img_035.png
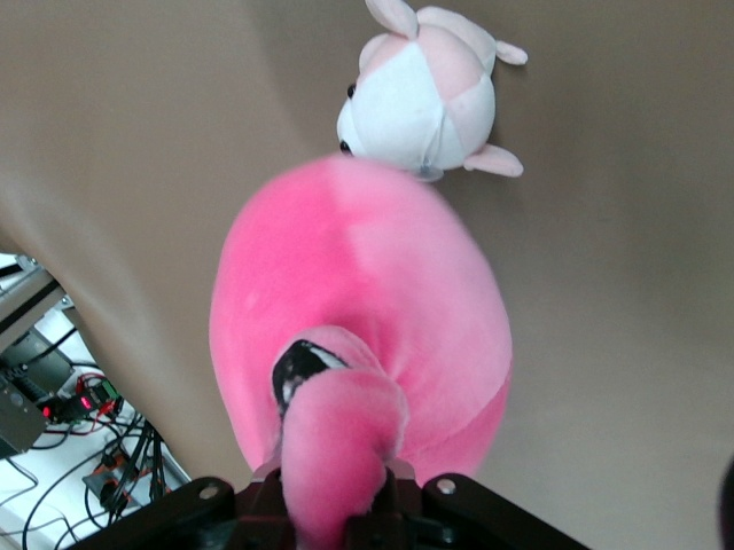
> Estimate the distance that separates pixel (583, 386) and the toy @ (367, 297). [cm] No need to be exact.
55 cm.
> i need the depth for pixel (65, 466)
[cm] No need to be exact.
69 cm.
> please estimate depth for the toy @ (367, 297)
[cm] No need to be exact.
16 cm.
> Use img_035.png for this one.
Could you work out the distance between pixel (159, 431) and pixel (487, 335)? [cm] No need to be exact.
63 cm.
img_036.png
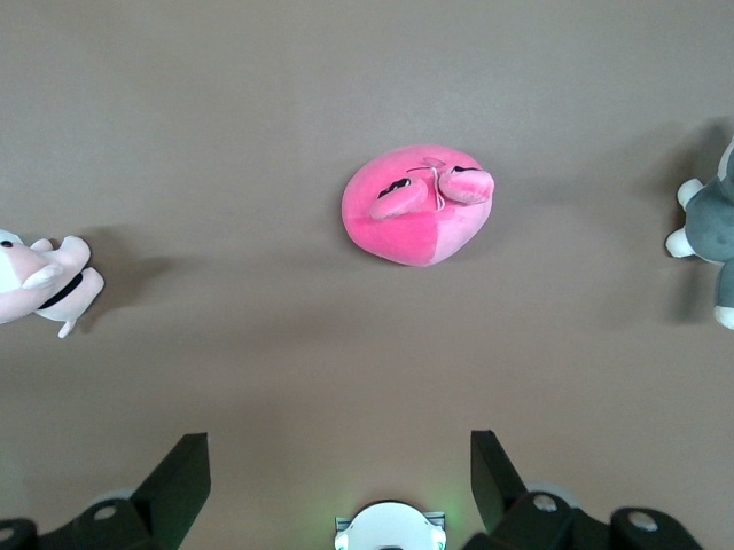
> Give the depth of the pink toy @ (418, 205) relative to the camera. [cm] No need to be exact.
47 cm.
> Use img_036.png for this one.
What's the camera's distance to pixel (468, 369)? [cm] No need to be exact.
70 cm.
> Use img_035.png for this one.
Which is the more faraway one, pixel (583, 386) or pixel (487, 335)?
Pixel (583, 386).
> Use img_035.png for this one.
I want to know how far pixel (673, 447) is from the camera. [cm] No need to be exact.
66 cm.
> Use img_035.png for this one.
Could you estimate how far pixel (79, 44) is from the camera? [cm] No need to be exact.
41 cm.
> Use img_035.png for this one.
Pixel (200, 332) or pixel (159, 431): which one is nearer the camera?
Pixel (200, 332).
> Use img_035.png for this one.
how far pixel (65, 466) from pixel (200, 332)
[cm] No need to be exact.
37 cm.
